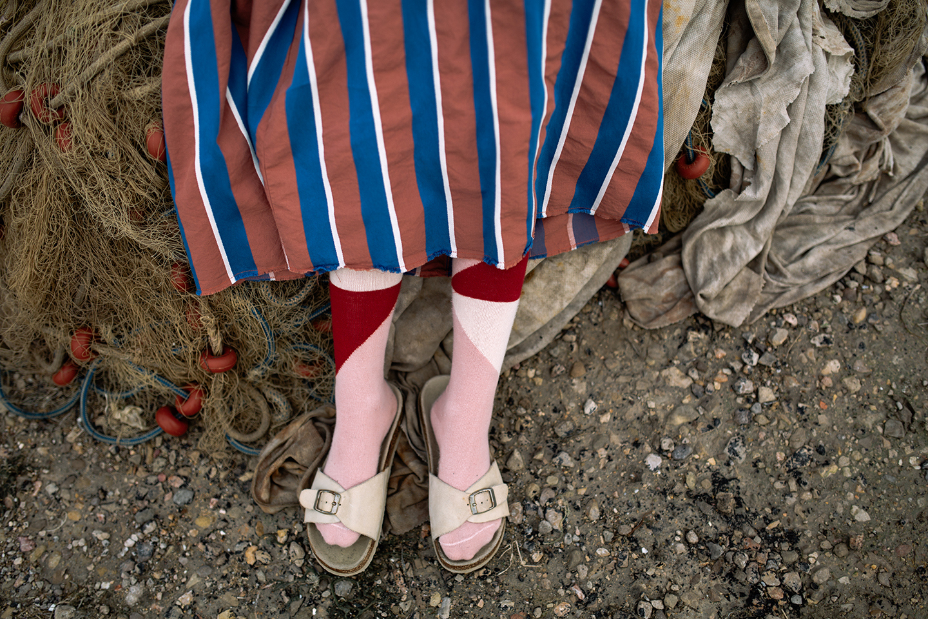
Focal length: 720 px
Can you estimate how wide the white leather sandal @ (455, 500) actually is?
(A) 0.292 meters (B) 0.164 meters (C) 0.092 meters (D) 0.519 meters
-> C
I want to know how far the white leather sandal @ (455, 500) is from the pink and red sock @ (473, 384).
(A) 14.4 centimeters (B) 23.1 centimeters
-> A
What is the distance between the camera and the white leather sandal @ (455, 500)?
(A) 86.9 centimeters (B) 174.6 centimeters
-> A
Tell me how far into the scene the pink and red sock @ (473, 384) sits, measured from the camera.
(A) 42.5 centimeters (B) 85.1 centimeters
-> B
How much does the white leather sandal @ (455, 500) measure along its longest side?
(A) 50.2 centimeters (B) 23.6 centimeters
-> B
